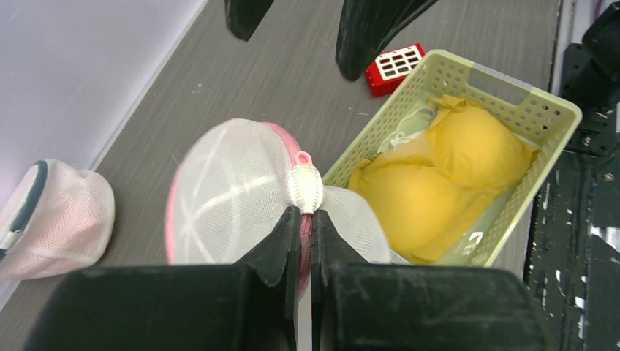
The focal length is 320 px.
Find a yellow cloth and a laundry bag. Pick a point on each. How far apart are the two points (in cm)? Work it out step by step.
Yellow cloth: pixel (429, 184), depth ≈ 41.0 cm
Laundry bag: pixel (57, 215), depth ≈ 44.4 cm
Offset across the image ≈ 51.7 cm
Depth offset = 44.4 - 41.0 = 3.4 cm
Distance = sqrt(offset across the image^2 + depth offset^2) = sqrt(51.7^2 + 3.4^2) = 51.8 cm
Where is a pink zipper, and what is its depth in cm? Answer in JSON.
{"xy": [300, 157], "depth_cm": 15.3}
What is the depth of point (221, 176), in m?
0.189
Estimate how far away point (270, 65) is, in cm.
61.4
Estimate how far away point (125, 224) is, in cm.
52.3
